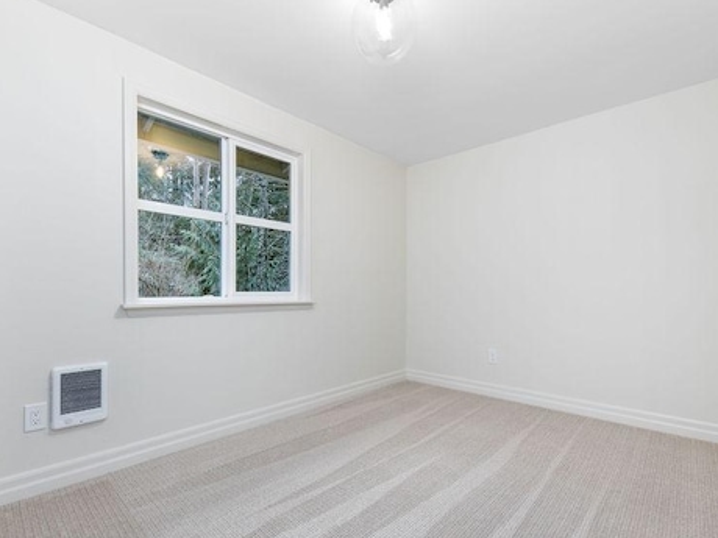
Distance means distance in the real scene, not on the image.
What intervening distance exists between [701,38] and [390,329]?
287cm

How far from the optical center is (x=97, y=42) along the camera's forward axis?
79.9 inches

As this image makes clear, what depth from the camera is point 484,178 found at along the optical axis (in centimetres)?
344

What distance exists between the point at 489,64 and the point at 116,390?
8.92 feet

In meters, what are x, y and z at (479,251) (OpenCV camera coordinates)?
(1.08, -0.14, 3.44)

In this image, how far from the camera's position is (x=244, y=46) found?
216cm

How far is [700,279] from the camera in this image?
7.86 feet

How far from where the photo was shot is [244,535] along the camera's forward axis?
143 centimetres

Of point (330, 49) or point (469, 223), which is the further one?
point (469, 223)

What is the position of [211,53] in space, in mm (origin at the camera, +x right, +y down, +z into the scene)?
(-816, -1188, 2238)

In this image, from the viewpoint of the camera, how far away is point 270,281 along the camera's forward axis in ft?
9.50

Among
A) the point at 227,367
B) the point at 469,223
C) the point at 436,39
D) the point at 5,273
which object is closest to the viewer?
the point at 5,273

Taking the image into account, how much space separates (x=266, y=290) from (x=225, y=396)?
789 millimetres

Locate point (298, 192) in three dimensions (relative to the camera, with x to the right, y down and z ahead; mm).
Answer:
(-458, -578, 3030)

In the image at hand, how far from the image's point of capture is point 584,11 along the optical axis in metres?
1.87

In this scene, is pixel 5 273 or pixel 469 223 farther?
pixel 469 223

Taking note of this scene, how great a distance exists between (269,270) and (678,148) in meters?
2.86

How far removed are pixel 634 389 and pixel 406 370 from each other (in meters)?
1.92

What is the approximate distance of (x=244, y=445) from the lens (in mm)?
2285

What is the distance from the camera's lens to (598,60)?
7.32 feet

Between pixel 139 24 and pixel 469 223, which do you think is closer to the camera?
pixel 139 24

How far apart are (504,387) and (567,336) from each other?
2.21 ft

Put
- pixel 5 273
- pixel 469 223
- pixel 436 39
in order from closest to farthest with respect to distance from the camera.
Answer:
pixel 5 273 < pixel 436 39 < pixel 469 223
